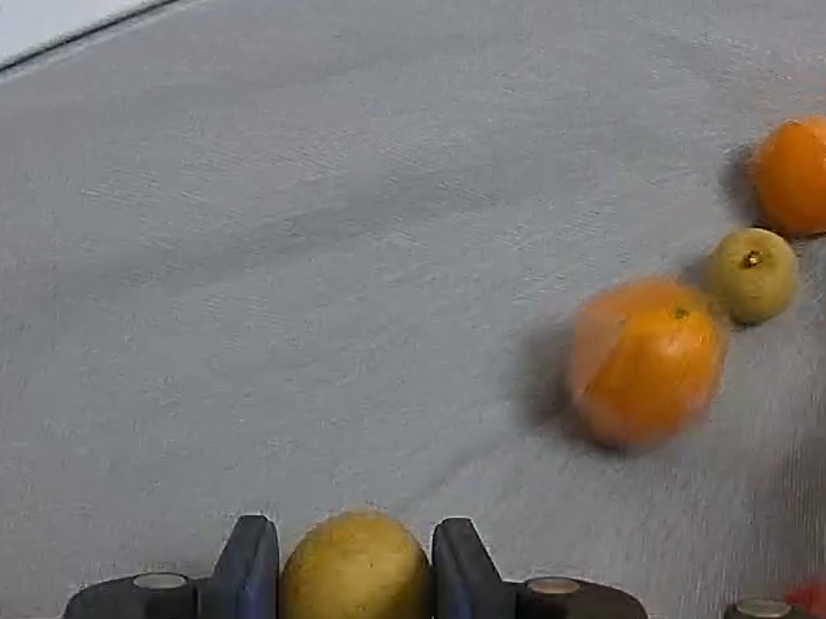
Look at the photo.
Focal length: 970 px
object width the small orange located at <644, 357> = 3.9 cm
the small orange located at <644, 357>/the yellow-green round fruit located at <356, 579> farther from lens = The small orange
